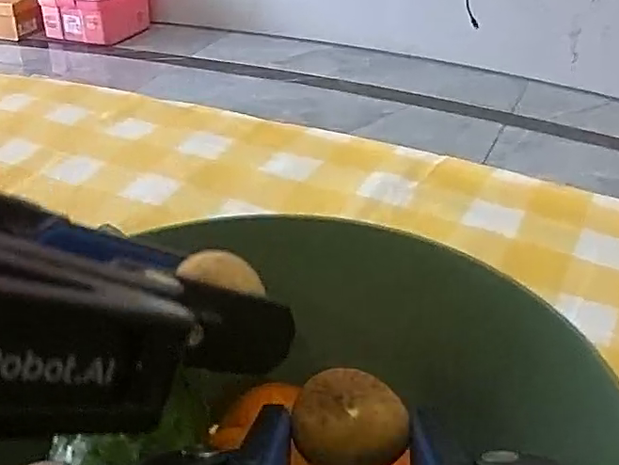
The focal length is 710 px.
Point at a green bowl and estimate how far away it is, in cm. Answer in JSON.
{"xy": [496, 371], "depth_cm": 21.0}
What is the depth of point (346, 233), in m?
0.23
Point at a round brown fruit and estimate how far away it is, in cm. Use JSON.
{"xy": [350, 418], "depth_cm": 13.5}
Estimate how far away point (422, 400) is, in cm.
23.1
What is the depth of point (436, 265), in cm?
21.8
